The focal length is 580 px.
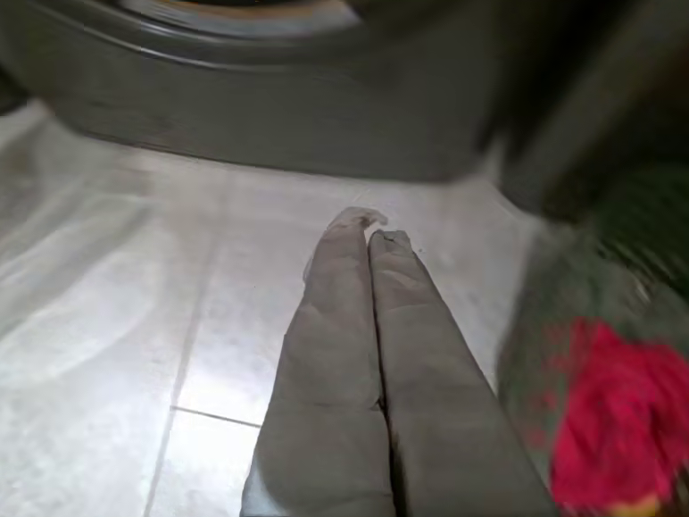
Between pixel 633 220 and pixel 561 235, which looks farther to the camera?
pixel 561 235

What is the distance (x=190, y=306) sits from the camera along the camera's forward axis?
85.3cm

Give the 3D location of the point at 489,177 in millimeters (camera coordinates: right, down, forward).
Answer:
(218, -124, 905)

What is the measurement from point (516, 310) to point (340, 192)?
0.313 meters

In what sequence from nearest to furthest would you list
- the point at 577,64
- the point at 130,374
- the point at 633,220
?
1. the point at 577,64
2. the point at 633,220
3. the point at 130,374

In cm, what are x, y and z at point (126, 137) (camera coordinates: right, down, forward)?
(-32.9, -18.1, 86.0)

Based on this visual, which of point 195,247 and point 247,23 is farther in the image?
point 195,247

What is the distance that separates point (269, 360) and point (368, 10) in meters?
0.479

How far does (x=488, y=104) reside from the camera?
0.657 metres

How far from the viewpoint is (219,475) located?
0.795 metres

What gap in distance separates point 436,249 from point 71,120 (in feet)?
1.881

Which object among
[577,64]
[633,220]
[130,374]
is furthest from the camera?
[130,374]

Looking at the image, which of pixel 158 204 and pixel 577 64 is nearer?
pixel 577 64

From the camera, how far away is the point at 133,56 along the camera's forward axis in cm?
63.2

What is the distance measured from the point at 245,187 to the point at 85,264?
0.890 feet

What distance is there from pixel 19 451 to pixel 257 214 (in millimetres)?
483

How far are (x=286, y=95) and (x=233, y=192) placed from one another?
0.264m

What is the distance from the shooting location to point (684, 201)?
63.2 cm

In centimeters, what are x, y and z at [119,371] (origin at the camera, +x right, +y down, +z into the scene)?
(-33.0, 16.4, 82.8)

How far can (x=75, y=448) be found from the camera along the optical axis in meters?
0.798

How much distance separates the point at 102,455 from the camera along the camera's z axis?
79.7 centimetres

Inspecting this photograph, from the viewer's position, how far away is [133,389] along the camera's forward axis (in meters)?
0.823

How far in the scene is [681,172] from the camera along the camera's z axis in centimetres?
59.1
